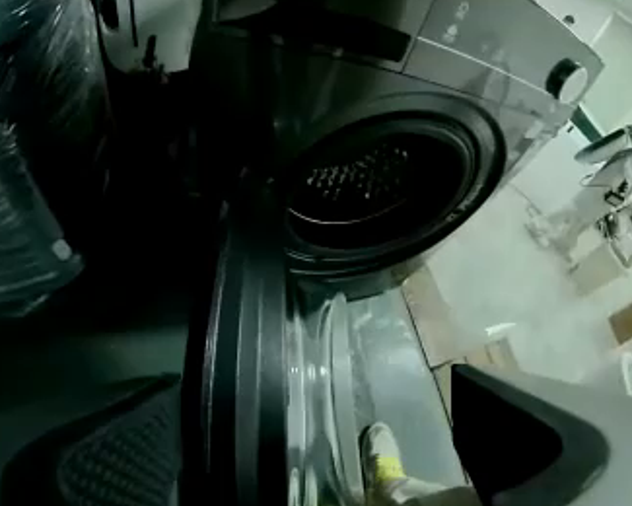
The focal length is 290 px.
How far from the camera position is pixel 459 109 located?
1.112 ft

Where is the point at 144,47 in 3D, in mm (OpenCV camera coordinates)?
(-585, -690, 783)

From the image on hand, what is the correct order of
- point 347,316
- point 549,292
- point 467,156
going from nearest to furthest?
point 467,156 → point 347,316 → point 549,292

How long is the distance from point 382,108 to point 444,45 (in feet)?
0.326

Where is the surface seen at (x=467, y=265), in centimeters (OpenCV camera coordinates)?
(87.7, 8.0, 159.4)

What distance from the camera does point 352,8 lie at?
0.216m

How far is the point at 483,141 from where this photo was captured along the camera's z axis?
40.4 cm

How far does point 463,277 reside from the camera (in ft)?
5.048

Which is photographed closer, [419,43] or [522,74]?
[419,43]

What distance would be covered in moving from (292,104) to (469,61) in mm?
211

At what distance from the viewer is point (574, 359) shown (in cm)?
149.3

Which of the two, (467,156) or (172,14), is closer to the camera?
(467,156)

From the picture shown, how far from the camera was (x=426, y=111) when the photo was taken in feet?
1.103

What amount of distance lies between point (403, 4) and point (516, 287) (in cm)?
188.7

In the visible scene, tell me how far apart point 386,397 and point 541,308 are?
147.4 centimetres

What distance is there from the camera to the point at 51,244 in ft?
1.347

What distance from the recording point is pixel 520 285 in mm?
1652
